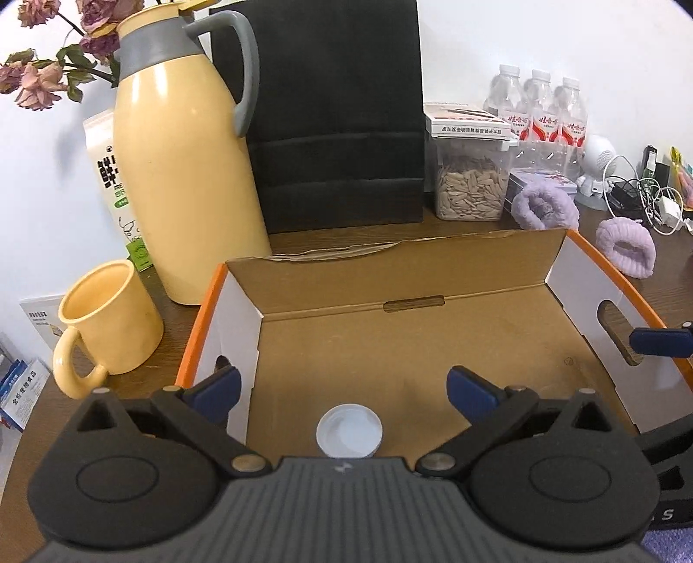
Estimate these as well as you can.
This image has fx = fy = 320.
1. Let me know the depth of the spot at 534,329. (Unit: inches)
10.1 in
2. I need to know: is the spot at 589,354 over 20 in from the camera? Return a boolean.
false
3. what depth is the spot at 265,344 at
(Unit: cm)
27.2 cm
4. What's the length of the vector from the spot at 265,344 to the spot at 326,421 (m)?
0.104 m
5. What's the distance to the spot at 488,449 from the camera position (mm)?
64 mm
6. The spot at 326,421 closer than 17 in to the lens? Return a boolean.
true
